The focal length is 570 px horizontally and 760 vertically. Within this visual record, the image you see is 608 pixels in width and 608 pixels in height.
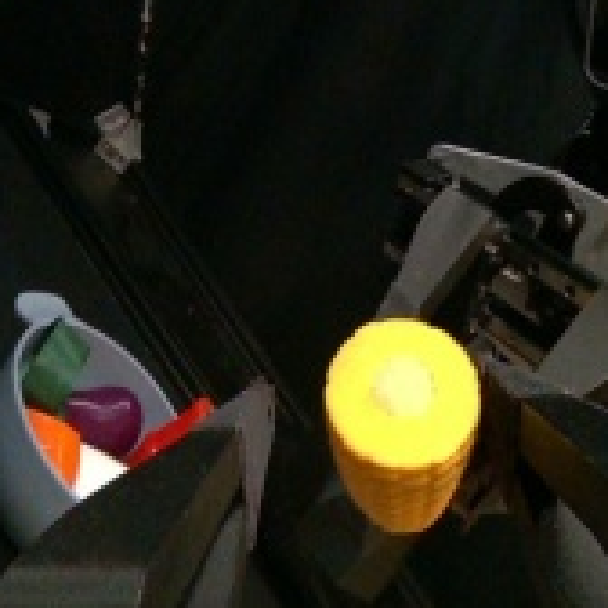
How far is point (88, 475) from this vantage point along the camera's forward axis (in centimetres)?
32.2

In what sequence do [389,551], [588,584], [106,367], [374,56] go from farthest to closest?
[374,56], [389,551], [106,367], [588,584]

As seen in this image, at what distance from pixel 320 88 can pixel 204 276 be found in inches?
9.20

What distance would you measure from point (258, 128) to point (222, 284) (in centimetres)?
16.1

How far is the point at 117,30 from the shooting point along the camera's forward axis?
2.175ft

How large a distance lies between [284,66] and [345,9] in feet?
0.312

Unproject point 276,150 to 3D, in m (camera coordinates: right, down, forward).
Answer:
(-0.034, -0.150, 0.738)

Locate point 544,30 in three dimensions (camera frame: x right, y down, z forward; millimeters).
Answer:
(288, -245, 649)

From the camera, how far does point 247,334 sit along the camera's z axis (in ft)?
2.390

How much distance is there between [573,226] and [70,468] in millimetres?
261

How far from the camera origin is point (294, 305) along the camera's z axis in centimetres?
74.2

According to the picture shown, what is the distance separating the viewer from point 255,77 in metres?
0.739

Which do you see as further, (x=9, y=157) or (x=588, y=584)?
(x=9, y=157)

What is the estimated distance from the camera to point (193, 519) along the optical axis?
0.302 ft

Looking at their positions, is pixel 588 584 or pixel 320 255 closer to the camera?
pixel 588 584

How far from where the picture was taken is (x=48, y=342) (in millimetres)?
308

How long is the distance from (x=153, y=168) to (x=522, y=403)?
0.727 m

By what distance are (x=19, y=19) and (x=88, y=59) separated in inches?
3.94

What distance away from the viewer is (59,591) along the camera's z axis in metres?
0.075

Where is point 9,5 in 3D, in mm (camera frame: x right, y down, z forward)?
(-271, -207, 540)

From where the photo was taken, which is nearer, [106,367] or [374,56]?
[106,367]

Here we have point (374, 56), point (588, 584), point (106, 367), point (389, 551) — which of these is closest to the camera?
point (588, 584)

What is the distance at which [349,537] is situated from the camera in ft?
1.628
